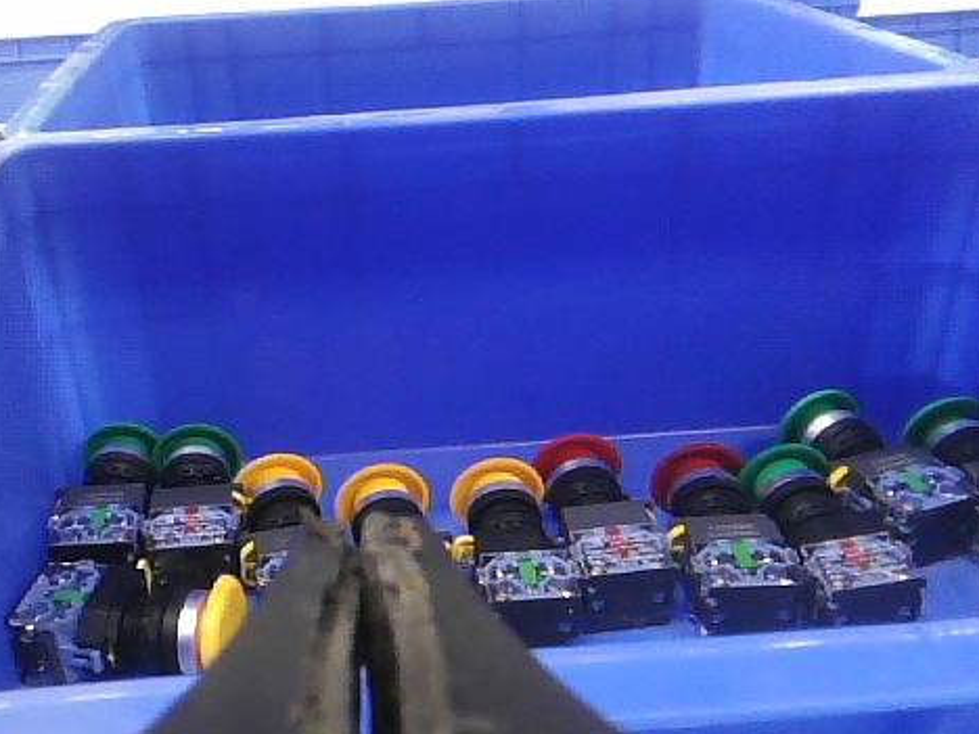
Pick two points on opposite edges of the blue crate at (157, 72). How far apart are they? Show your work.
Physical size ≈ 42.1 cm
Edges: (52, 79), (862, 28)
Size in the image = √((862 − 52)² + (79 − 28)²) = 812 px
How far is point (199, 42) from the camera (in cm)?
67.8
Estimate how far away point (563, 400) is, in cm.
47.2
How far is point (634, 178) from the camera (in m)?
0.427
